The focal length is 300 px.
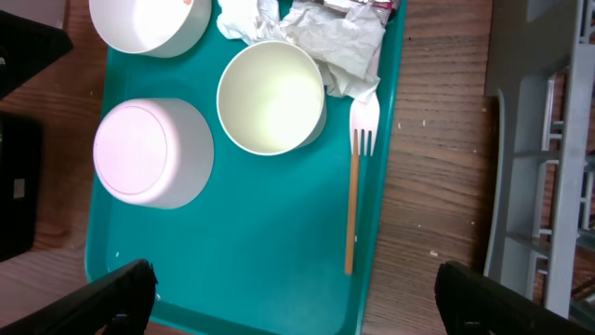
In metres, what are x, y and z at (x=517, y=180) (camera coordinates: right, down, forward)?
(0.143, 0.009, 0.192)

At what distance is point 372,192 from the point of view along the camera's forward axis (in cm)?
26.0

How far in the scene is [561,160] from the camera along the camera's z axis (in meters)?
0.148

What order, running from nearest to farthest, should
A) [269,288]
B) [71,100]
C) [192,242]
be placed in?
[269,288], [192,242], [71,100]

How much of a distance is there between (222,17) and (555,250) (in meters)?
0.298

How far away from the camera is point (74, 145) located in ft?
1.171

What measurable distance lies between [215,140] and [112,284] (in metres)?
0.241

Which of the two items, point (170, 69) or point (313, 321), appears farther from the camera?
point (170, 69)

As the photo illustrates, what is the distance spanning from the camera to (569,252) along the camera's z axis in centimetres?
14.8

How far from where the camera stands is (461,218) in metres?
0.252

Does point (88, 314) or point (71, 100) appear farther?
point (71, 100)

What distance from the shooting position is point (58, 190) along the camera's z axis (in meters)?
0.363

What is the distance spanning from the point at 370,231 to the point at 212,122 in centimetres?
18.6

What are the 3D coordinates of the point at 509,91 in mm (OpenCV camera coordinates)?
(150, -52, 209)

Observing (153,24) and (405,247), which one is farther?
(153,24)

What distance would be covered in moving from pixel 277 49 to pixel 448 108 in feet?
0.502

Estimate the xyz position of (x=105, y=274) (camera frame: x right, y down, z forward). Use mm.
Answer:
(-213, 121, 336)

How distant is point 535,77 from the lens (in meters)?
0.187

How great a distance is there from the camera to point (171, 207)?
310 millimetres

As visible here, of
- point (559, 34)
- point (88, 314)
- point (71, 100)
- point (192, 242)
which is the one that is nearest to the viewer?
point (88, 314)

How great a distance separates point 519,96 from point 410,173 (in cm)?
9.7

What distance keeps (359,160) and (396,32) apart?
0.366 feet

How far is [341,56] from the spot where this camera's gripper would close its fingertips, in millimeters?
172

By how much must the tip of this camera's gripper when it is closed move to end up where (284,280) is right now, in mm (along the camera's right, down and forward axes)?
(-10, 74, 193)

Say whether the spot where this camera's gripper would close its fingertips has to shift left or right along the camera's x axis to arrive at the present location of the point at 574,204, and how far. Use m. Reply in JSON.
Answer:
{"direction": "right", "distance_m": 0.138}

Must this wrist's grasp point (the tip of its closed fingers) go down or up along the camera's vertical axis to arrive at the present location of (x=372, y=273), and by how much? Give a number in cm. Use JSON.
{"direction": "down", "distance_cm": 6.1}

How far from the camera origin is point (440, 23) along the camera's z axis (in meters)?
0.257
